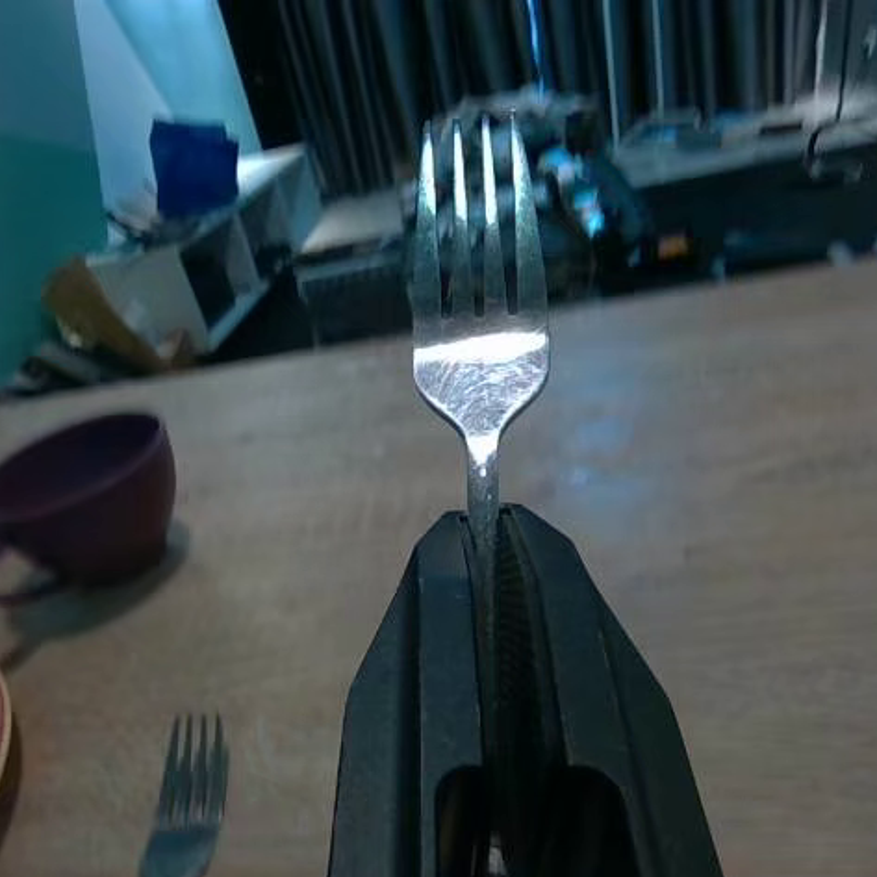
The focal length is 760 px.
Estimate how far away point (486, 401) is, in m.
0.125
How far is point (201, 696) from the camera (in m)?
0.275
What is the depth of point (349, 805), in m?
0.067
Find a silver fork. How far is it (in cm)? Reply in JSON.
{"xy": [481, 351], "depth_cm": 13.1}
